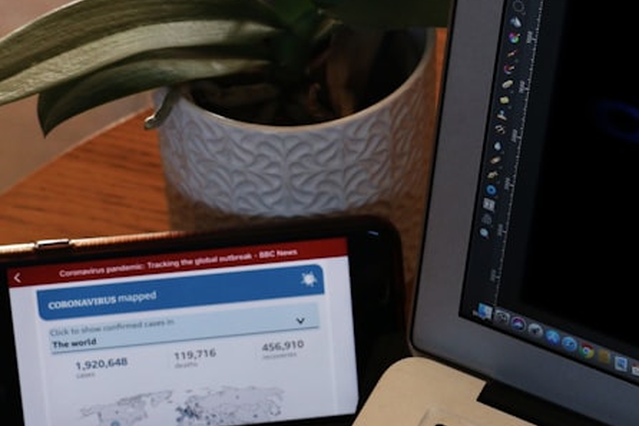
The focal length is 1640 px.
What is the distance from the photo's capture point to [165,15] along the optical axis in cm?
85

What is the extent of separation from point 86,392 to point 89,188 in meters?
0.19

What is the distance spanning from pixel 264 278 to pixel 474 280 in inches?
4.8

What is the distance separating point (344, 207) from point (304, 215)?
2 centimetres

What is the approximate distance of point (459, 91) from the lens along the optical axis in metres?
0.76

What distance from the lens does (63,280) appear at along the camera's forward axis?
2.85 ft

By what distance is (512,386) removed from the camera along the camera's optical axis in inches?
32.4

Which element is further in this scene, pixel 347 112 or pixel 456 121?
pixel 347 112

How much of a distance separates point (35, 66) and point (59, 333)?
14 centimetres

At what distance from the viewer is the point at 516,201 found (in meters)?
0.77

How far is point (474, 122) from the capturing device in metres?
0.76

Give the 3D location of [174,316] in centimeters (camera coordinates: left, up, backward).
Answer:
(8, -5, -87)

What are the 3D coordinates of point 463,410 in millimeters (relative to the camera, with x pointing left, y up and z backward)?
(-71, -98, -810)

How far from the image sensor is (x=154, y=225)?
102 centimetres

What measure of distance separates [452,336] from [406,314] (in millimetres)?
88

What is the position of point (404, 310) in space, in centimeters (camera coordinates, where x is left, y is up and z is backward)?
(-5, -5, -89)

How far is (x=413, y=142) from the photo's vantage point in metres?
0.90

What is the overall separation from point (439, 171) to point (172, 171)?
0.62 ft

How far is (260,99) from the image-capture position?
90 centimetres
